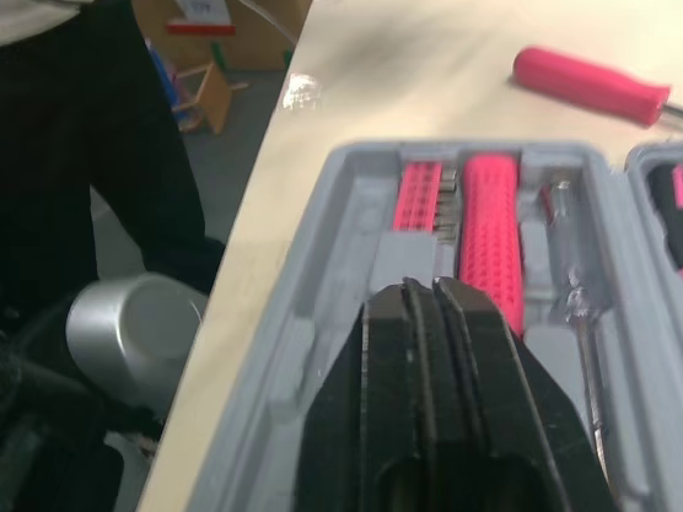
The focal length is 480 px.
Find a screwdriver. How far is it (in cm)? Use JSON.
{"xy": [591, 86], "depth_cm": 26.0}
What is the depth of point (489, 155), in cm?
21.2
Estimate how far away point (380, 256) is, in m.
0.174
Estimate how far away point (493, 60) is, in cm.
31.3
